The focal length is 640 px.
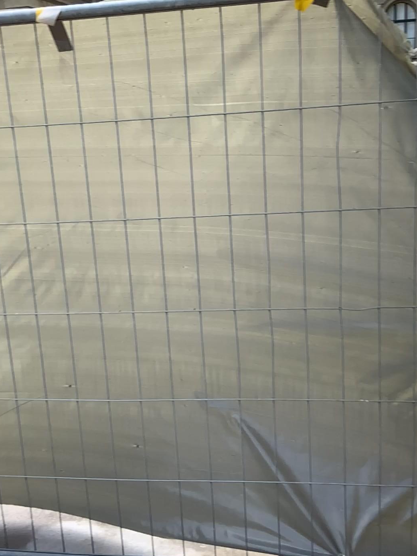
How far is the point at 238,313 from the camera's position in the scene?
7.47ft

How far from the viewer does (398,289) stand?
1.99m

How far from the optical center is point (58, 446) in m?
2.63

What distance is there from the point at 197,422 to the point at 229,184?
0.95 metres

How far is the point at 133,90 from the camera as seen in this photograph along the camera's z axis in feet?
6.43

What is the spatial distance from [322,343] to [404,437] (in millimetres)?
405

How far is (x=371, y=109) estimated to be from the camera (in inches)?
71.8

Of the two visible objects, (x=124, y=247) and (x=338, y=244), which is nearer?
(x=338, y=244)

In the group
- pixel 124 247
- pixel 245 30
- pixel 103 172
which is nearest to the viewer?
pixel 245 30

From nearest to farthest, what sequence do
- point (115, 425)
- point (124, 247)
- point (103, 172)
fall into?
point (103, 172) → point (124, 247) → point (115, 425)

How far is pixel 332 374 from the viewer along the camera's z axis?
223 cm

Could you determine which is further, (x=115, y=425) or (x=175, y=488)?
(x=115, y=425)

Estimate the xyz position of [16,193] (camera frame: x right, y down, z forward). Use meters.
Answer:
(-0.68, -0.30, 2.24)

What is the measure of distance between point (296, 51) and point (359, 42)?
0.17 m

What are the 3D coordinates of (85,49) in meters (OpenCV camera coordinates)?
(-0.37, -0.68, 1.88)

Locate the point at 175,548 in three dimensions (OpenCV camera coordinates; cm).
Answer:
(-12, 95, 230)

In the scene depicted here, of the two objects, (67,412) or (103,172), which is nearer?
(103,172)

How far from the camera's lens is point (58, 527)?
8.12 feet

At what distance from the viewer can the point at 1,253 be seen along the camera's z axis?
238 cm

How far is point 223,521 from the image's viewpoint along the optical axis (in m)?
2.39

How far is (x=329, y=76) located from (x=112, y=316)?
1.18 m

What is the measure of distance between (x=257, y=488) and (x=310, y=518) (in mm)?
213

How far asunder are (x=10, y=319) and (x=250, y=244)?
102 cm
